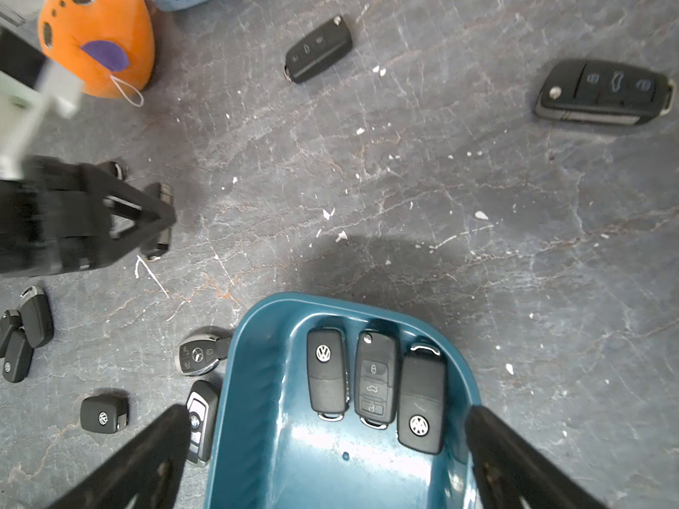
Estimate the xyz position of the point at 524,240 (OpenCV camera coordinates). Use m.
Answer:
(0.134, -0.009, 0.211)

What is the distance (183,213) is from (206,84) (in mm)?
140

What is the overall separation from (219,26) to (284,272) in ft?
0.907

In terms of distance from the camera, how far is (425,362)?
0.676 ft

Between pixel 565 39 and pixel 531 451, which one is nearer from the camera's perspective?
pixel 531 451

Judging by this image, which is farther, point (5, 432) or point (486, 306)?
point (5, 432)

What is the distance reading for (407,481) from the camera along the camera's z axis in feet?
0.717

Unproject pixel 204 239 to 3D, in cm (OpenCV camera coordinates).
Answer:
(-14.5, -1.5, 30.3)

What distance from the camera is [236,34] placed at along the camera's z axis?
312 mm

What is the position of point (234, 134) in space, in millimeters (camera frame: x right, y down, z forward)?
(-113, -119, 302)

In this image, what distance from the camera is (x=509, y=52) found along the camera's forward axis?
0.225 m

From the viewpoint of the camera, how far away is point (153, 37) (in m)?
0.356

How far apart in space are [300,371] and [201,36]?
366mm

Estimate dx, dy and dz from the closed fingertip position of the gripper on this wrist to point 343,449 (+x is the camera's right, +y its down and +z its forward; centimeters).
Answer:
(0.5, 10.1, 14.1)

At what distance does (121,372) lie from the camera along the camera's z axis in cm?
32.7

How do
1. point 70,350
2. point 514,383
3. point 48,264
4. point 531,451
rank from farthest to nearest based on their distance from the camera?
point 70,350 > point 514,383 > point 48,264 > point 531,451

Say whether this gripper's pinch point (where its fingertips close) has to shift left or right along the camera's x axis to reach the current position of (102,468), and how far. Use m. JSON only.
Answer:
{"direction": "left", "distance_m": 0.053}

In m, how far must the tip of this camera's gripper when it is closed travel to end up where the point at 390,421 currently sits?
0.139

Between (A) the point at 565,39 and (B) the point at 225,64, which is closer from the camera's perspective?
(A) the point at 565,39

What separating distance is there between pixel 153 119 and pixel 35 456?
0.441 m

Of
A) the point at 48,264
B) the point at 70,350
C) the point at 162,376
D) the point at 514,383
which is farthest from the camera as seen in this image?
the point at 70,350

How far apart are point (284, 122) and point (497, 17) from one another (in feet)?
0.642

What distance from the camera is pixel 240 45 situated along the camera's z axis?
1.015 feet

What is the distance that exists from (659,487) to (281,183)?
33.4cm

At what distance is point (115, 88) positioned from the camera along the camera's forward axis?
306 mm

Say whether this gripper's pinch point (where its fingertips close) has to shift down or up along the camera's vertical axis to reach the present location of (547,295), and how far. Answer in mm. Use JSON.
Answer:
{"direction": "up", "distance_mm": 24}

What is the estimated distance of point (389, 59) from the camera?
25.4 centimetres
